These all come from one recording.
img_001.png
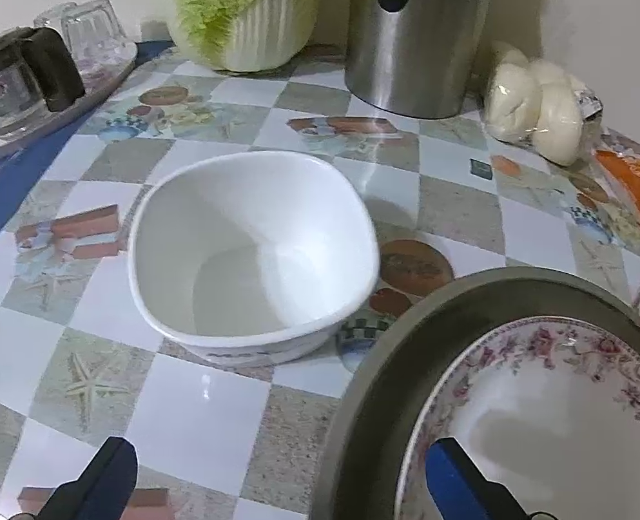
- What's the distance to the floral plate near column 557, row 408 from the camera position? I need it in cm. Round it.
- 17 cm
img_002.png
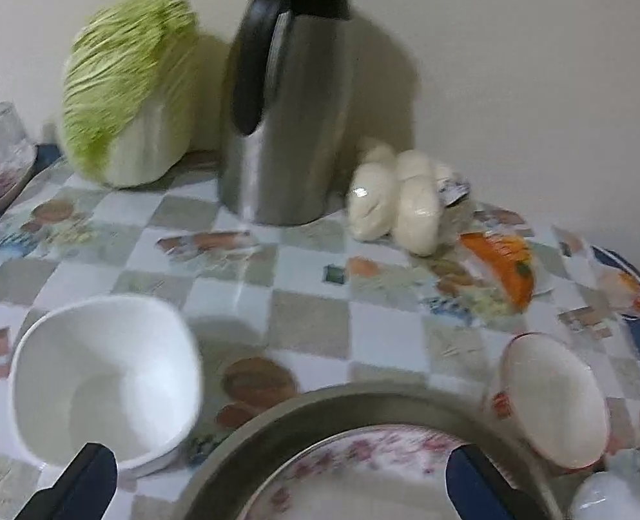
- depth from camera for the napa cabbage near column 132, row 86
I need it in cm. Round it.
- 31 cm
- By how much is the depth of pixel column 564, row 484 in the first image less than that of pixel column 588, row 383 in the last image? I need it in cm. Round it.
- 11 cm
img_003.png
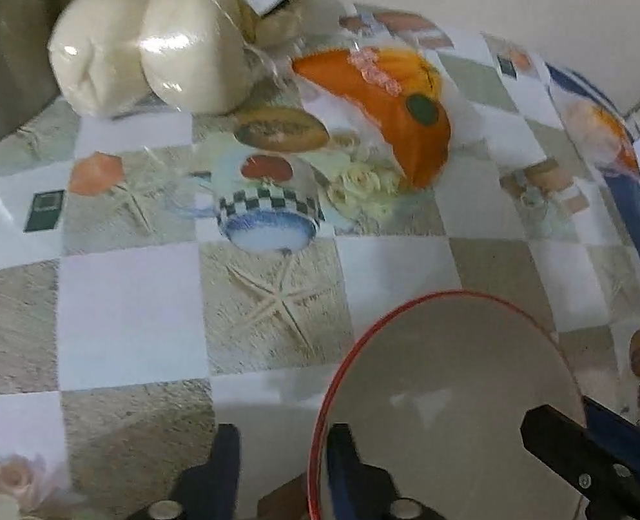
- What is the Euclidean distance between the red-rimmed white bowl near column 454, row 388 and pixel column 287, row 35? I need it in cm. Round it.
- 22 cm
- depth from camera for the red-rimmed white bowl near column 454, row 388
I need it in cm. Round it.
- 14 cm
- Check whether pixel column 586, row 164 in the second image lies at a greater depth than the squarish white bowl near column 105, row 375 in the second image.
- yep
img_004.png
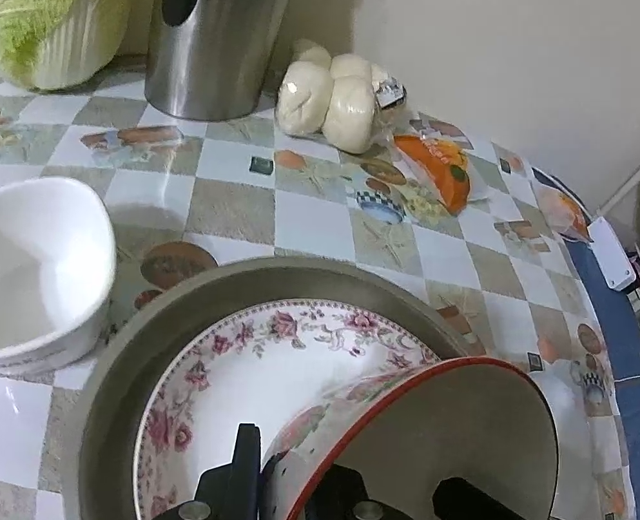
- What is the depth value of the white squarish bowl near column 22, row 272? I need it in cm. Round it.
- 21 cm
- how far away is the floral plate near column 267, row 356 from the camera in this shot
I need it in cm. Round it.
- 20 cm
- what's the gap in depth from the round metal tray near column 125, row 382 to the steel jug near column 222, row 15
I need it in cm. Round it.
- 14 cm
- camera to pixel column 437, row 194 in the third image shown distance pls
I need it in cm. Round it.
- 23 cm
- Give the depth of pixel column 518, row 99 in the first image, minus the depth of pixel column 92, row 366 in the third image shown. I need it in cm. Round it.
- 16 cm
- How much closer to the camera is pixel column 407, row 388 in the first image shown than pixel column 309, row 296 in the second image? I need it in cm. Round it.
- 19 cm
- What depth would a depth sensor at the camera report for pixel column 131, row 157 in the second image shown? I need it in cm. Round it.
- 36 cm
